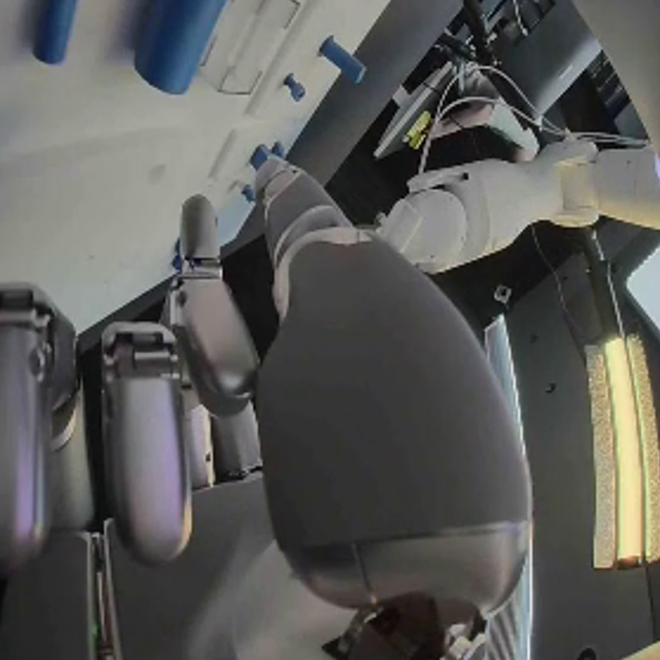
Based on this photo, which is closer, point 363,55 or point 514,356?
point 363,55

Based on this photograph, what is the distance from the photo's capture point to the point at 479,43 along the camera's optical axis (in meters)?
0.67

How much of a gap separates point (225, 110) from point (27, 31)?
0.558 ft

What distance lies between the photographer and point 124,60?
11.2 cm

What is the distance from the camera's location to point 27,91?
77 millimetres

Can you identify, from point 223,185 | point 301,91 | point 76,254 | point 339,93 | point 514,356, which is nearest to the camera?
point 76,254

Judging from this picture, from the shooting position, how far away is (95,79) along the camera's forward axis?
0.11m

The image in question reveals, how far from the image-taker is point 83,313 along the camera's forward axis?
0.841 feet

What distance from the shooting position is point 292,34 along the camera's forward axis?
0.20m

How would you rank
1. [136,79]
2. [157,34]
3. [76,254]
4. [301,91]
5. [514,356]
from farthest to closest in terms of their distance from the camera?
[514,356]
[301,91]
[76,254]
[136,79]
[157,34]

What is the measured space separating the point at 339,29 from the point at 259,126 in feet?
0.37

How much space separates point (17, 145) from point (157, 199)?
145mm

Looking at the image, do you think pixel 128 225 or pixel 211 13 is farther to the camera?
pixel 128 225

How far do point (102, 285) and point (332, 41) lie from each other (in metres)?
0.29

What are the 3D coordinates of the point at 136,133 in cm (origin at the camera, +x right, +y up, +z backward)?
(-11.9, 9.9, -15.8)

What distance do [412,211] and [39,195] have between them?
34.7cm

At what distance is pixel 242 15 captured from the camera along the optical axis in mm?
136

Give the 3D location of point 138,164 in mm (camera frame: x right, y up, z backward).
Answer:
(-131, 92, -180)

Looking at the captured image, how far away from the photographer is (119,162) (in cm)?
16.2

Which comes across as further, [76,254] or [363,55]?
[363,55]

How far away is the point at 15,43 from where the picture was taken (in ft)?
0.19

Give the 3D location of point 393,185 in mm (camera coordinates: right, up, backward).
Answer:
(496, 844, -2268)

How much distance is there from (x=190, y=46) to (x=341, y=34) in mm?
223
